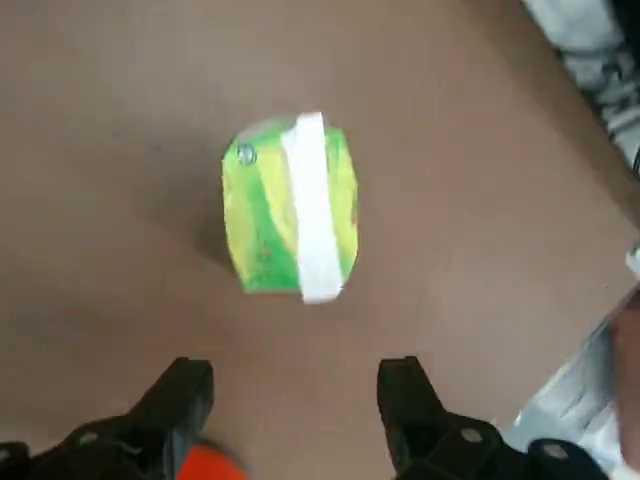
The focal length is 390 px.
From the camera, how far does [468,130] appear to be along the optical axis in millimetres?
387

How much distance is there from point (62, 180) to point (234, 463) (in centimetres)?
33.2

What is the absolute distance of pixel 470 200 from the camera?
410 millimetres

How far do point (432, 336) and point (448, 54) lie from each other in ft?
0.975

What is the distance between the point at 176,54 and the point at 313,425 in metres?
0.393

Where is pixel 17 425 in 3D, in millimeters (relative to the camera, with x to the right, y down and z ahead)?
(-279, 166, 352)

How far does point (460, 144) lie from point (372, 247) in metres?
0.136

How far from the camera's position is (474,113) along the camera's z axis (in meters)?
0.383

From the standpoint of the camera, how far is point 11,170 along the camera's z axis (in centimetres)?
29.7

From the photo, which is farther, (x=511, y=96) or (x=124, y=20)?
(x=511, y=96)

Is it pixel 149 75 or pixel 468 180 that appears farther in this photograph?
pixel 468 180

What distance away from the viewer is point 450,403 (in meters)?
0.481

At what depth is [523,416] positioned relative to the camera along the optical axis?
1.756 feet

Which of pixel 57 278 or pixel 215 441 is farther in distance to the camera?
pixel 215 441

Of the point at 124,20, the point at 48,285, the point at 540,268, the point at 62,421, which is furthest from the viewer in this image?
the point at 540,268

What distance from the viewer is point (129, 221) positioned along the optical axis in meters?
0.329

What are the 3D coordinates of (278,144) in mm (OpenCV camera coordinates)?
(-34, -76, 294)

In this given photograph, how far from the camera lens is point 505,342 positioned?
1.567ft

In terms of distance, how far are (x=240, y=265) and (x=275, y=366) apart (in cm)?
13.4

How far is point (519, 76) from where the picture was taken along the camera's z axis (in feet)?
1.264

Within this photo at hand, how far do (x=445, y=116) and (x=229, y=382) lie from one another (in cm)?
34.3

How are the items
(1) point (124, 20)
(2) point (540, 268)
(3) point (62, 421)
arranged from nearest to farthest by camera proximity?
(1) point (124, 20) → (3) point (62, 421) → (2) point (540, 268)

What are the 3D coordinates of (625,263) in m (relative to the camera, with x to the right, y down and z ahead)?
(0.390, 0.025, 0.494)
